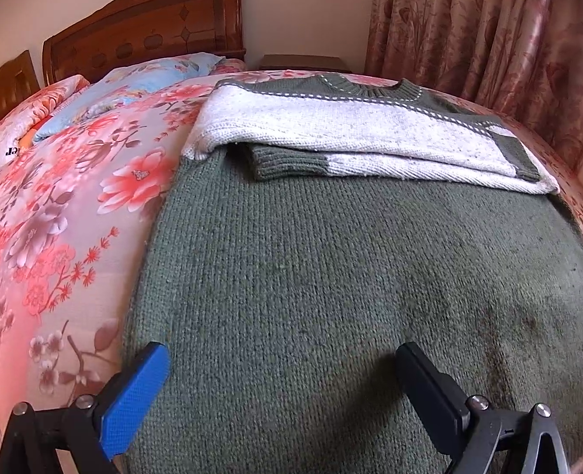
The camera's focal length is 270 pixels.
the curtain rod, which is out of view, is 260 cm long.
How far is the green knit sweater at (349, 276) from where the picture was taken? 5.1 in
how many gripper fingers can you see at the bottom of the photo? two fingers
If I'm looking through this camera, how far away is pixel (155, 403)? 3.4 in
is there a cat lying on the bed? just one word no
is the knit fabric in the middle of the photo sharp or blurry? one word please sharp
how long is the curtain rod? the curtain rod is 260 cm long.
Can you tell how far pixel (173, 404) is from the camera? 3.4 in
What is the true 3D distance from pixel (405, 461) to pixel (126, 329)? 5.5 in
